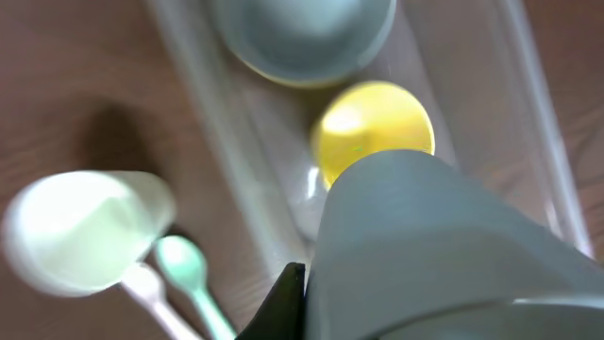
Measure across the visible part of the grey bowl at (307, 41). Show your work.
Real size ≈ 12.9 cm
Edges: (226, 43), (382, 43)
Apparent size = 382 - 226 = 156 px
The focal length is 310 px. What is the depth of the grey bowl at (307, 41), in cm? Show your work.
Depth = focal length × real size / apparent size = 310 × 12.9 / 156 = 25.6 cm
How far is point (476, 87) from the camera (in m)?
0.27
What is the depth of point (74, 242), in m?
0.19
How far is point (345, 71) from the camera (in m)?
0.26
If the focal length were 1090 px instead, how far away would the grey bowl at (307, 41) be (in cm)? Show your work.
Depth = focal length × real size / apparent size = 1090 × 12.9 / 156 = 90.1 cm
